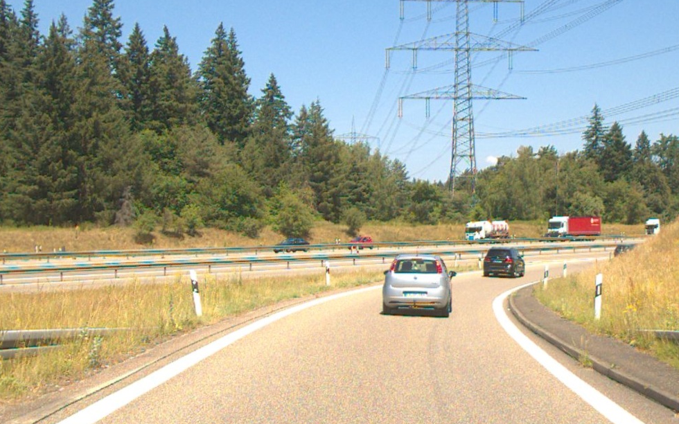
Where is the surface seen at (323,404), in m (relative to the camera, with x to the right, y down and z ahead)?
(-0.16, 1.89, 11.50)

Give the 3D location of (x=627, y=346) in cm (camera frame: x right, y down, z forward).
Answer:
(450, 201, 1725)

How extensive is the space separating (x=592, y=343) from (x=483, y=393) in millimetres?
6306

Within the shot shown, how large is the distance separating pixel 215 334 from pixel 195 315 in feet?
9.89

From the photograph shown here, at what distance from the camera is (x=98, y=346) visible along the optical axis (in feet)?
48.2

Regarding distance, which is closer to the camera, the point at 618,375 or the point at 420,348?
the point at 618,375

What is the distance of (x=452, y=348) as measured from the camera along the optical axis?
1835 centimetres

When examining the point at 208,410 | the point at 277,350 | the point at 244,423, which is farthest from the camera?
the point at 277,350

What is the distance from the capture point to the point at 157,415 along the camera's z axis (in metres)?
10.5

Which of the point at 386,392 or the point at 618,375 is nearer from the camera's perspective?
the point at 386,392

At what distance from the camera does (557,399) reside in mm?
12207

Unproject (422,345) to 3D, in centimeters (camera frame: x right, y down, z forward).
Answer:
(140, 214, 1869)

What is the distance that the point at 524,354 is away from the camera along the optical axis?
17.8 meters

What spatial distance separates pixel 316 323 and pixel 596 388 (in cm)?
1094

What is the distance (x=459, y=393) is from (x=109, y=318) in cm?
515

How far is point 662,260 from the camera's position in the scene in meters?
34.7

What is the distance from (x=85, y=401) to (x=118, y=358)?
4.75 meters

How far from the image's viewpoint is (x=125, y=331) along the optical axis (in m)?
17.2

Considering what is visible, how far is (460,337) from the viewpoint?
68.5ft

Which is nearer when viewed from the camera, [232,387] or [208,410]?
[208,410]

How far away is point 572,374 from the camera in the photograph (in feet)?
50.0

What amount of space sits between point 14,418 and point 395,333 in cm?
1164

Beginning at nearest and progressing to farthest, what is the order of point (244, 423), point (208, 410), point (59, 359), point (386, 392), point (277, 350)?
point (244, 423), point (208, 410), point (386, 392), point (59, 359), point (277, 350)
